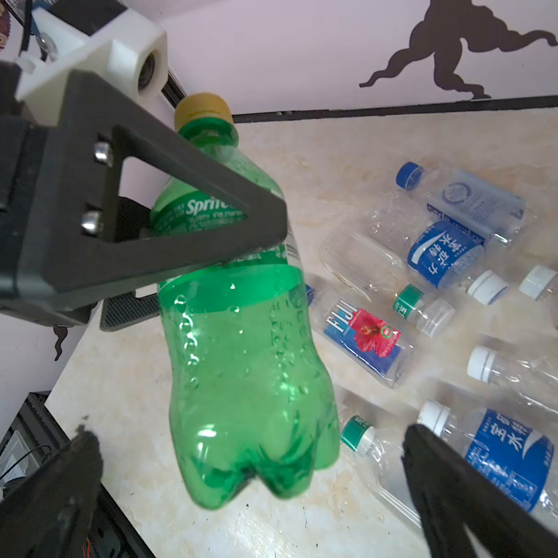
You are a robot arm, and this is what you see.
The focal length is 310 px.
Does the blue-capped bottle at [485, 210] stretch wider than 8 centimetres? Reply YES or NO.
NO

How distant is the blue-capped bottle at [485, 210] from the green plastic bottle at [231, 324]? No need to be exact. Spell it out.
thirty-five centimetres

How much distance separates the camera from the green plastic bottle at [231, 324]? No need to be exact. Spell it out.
eleven centimetres

